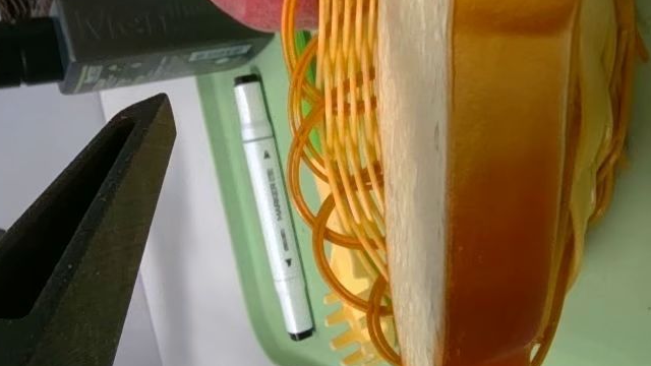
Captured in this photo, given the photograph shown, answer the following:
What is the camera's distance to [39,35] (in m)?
0.30

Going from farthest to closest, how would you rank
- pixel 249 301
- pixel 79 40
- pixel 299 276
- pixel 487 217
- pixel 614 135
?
1. pixel 249 301
2. pixel 299 276
3. pixel 79 40
4. pixel 614 135
5. pixel 487 217

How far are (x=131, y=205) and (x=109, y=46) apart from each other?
223mm

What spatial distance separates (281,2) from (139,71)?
0.14 metres

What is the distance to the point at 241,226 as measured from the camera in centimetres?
44.4

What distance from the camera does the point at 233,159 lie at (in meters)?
0.43

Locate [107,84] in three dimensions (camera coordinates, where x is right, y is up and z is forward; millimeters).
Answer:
(-110, 50, 340)

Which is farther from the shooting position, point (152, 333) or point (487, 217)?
point (152, 333)

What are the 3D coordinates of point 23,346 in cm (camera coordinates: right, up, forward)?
(-3.1, -1.7, 7.2)

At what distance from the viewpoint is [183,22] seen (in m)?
0.32

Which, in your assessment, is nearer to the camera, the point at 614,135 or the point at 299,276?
the point at 614,135

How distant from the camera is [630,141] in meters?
0.17

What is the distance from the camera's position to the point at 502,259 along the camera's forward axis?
0.09 metres

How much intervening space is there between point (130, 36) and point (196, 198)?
243 mm

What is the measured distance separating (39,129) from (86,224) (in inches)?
30.65

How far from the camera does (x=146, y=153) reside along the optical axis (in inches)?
4.21

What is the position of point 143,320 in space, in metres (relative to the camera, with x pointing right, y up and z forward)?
(-0.225, -0.171, 0.851)

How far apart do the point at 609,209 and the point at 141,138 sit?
0.13 metres

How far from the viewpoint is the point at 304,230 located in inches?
14.40

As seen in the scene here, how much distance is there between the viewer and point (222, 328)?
1.823ft

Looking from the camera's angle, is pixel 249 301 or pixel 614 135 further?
pixel 249 301

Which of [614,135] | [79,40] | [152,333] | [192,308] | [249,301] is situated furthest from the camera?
[152,333]
